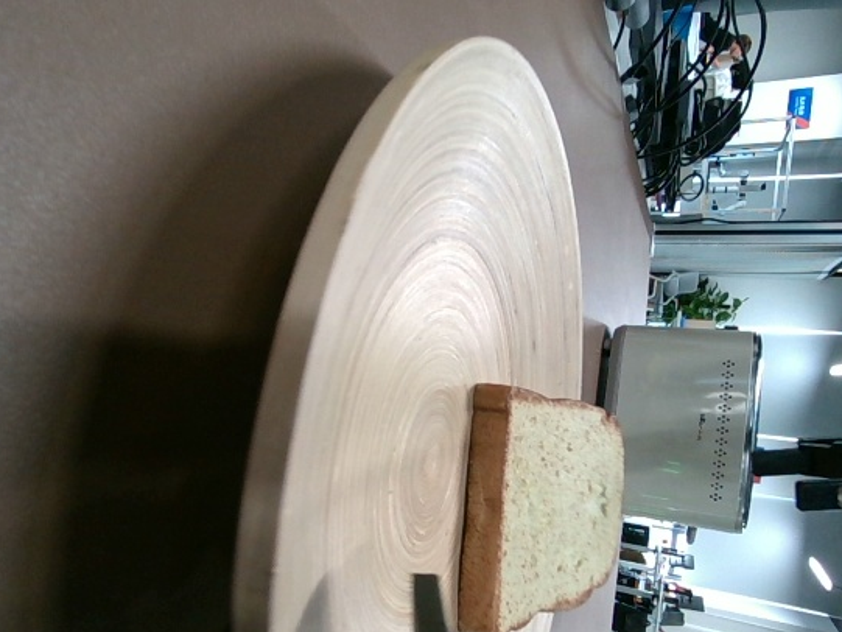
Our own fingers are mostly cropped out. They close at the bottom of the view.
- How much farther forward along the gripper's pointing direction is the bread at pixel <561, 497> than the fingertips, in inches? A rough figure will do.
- Around 6in to go.
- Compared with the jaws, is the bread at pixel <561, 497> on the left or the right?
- Should be right.
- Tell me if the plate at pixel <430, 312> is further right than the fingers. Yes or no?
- yes
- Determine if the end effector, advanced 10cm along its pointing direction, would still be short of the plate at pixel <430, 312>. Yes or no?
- no
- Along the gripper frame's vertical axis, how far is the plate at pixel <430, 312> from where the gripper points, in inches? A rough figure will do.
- Shift 3in up.
